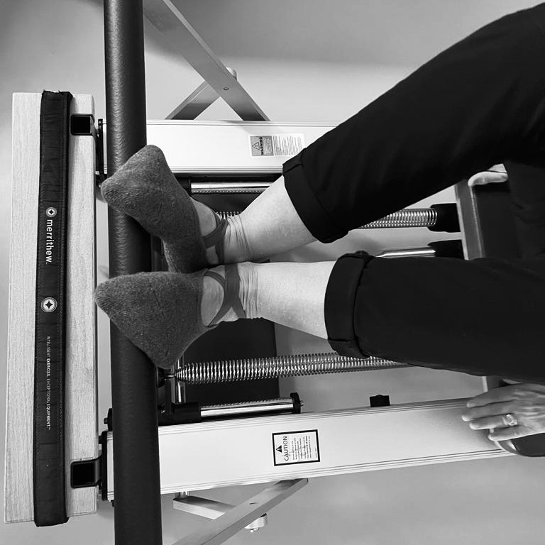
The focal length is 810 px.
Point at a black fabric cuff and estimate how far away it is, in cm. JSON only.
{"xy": [344, 304], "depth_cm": 104.7}
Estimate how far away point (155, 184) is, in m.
1.021
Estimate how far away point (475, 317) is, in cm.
98.8
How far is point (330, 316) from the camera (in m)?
1.067
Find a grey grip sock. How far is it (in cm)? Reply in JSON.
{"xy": [158, 206], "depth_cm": 101.7}
